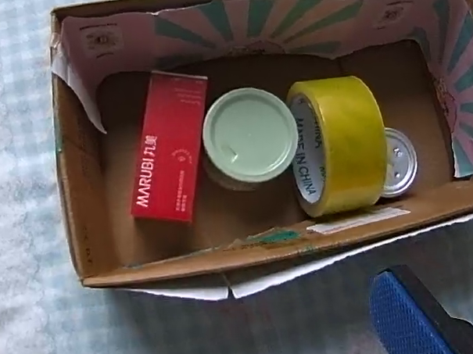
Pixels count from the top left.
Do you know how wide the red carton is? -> 41 mm
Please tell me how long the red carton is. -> 102 mm
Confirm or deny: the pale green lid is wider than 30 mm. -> yes
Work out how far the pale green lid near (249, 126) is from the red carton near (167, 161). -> 64 mm
